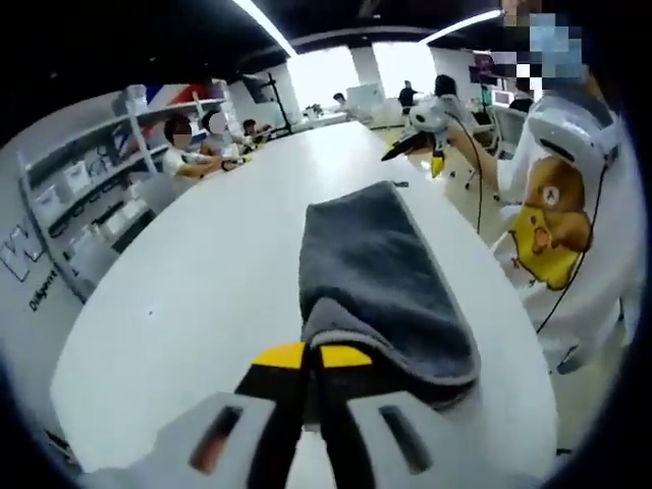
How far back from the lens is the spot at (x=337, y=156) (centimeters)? approximately 76.2 cm
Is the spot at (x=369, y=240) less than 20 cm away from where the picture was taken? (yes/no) no
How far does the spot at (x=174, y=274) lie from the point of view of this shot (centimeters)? approximately 39.7 cm
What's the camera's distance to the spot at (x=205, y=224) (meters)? approximately 0.566 m
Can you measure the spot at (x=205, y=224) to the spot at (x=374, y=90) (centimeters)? approximately 596.6 cm
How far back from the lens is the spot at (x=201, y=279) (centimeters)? approximately 35.7 cm
